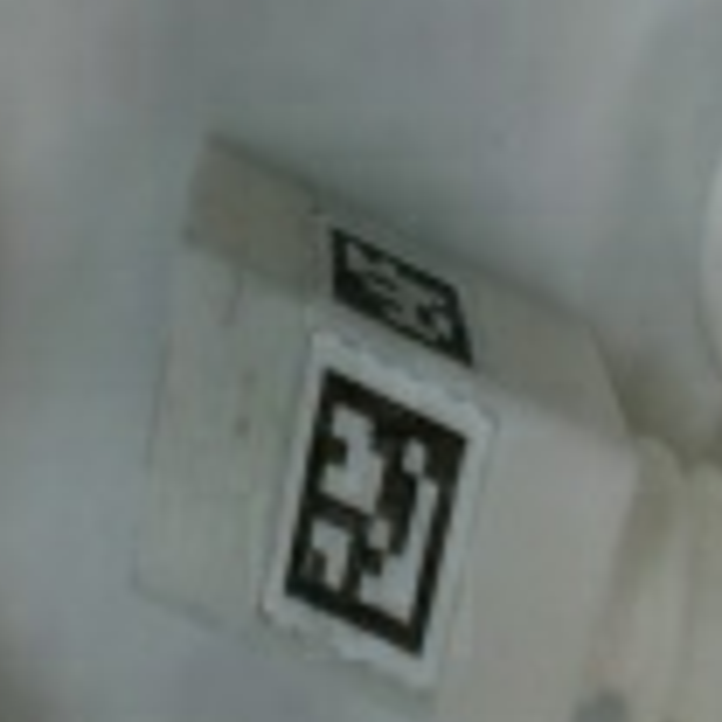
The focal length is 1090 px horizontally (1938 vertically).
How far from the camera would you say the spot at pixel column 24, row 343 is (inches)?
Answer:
7.0 in
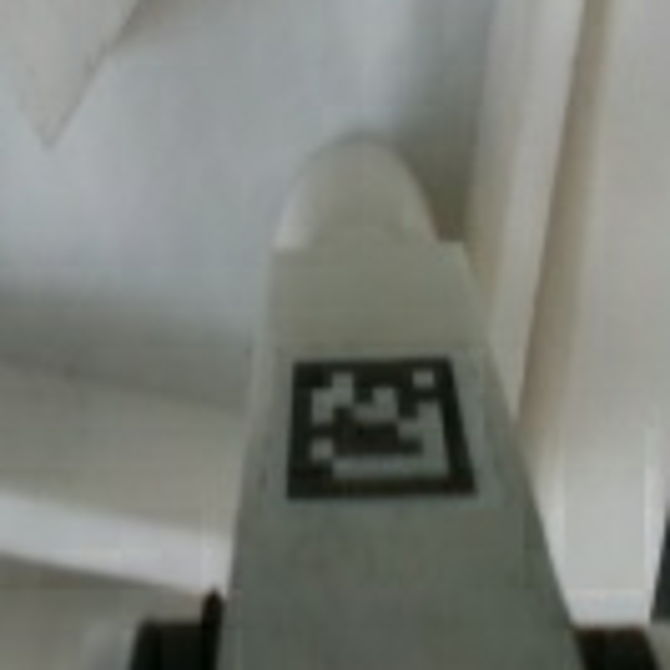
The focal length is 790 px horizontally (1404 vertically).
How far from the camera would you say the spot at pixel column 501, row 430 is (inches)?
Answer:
3.3 in
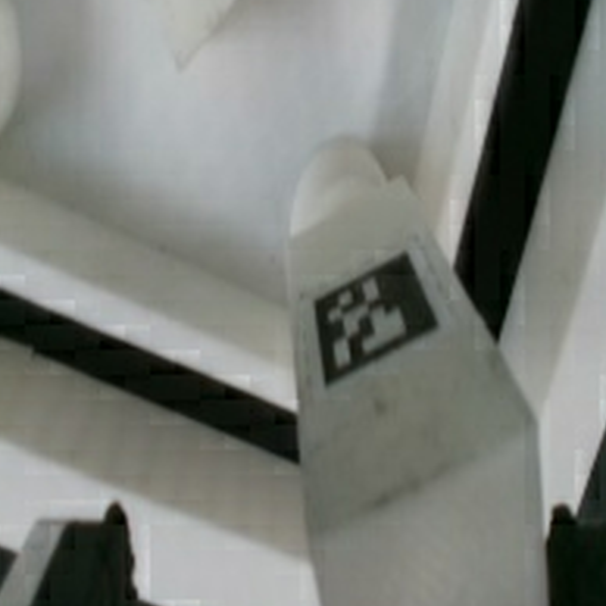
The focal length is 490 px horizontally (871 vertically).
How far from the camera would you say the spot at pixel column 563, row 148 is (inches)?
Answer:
5.9 in
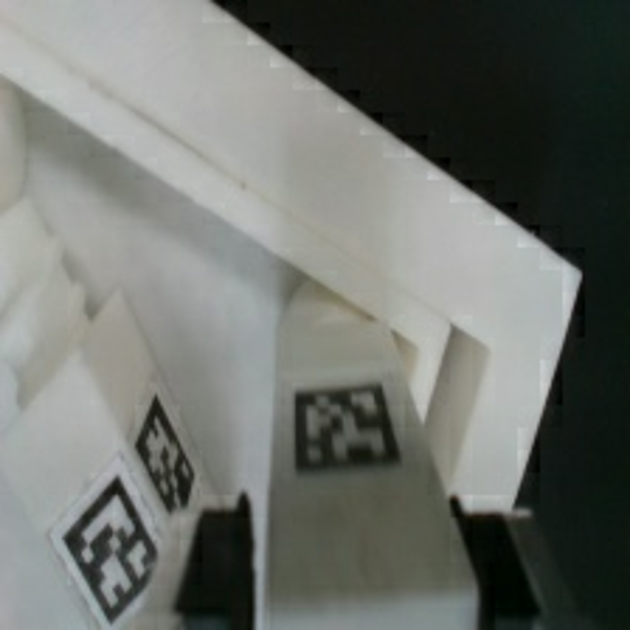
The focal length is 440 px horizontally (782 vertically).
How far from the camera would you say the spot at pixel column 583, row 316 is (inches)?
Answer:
6.3 in
